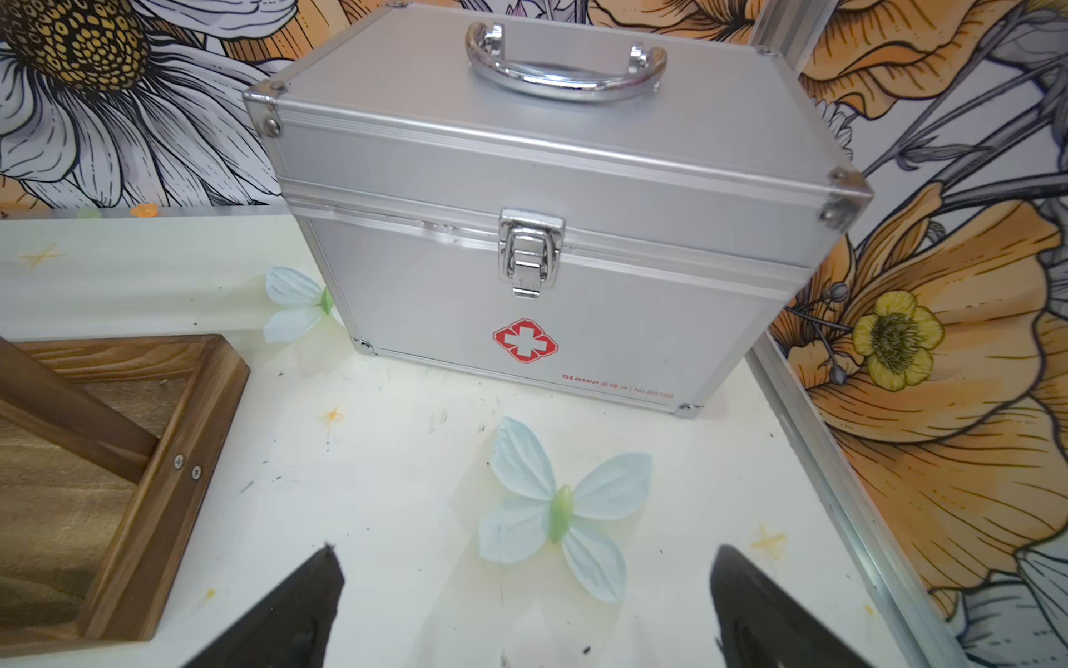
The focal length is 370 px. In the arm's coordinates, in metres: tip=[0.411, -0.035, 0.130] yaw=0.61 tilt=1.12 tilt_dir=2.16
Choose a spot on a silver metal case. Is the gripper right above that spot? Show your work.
Silver metal case: at (549, 231)
Going straight down, the gripper lands at: (515, 610)
Error right in the picture ≈ 0.009 m
Error up in the picture ≈ 0.125 m
Picture right, in the arm's axes = (cos(yaw), sin(yaw)) = (cos(0.61), sin(0.61)) = (0.820, 0.573)
Picture up, in the arm's axes = (-sin(yaw), cos(yaw)) = (-0.573, 0.820)
Move = error right · picture right + error up · picture up = 0.009 · (0.820, 0.573) + 0.125 · (-0.573, 0.820) = (-0.064, 0.108) m
New position = tip + move = (0.411, -0.035) + (-0.064, 0.108) = (0.347, 0.073) m
Length of the move = √((-0.064)² + 0.108²) = 0.126 m
Lined up (within 0.02 m)? 0.126 ≥ 0.02, so no
